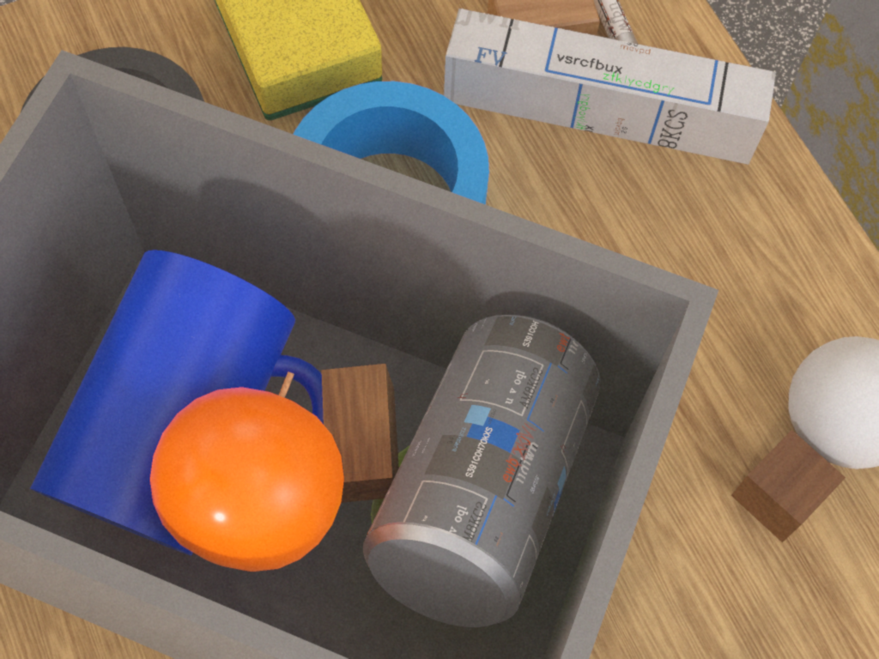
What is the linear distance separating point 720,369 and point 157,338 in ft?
1.024

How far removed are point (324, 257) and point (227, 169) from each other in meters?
0.069

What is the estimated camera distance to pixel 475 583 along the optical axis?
48.1cm

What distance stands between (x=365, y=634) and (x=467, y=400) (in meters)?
0.163

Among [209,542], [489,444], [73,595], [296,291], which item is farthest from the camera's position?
[296,291]

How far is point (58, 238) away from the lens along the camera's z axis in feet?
1.939

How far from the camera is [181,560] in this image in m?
0.627

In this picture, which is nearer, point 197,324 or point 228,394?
point 228,394

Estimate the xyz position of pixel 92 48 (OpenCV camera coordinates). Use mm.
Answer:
(-208, -169, 754)

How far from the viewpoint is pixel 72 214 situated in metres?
0.595

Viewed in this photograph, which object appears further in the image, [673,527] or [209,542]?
[673,527]

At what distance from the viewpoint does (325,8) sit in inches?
28.56

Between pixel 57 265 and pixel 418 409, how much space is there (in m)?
0.196

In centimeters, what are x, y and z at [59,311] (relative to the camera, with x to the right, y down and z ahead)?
(-18.7, -0.9, 62.0)

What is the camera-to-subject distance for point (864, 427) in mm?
605

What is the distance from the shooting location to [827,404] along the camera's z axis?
612mm

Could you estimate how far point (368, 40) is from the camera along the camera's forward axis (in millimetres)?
717
